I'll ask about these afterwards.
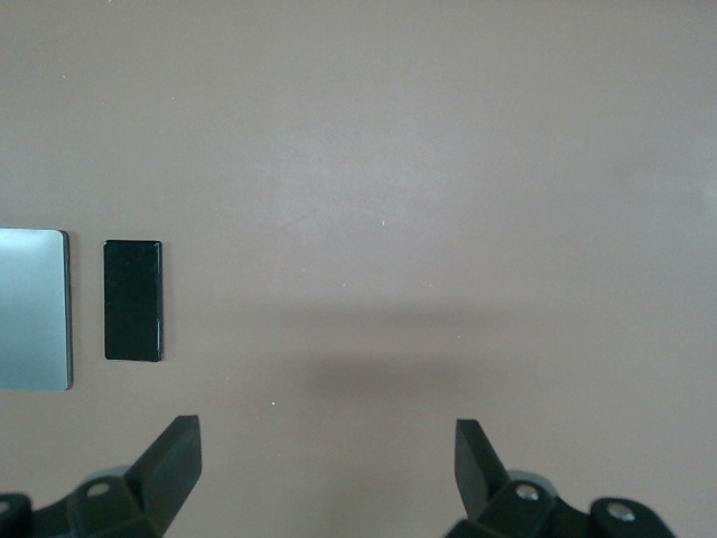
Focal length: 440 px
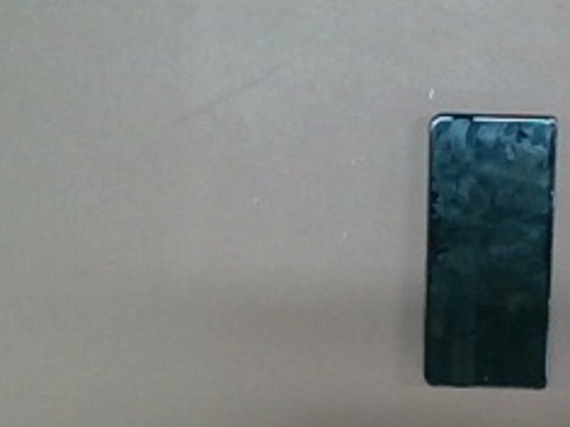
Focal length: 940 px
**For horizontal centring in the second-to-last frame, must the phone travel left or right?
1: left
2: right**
2

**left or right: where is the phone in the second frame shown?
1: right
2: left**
1

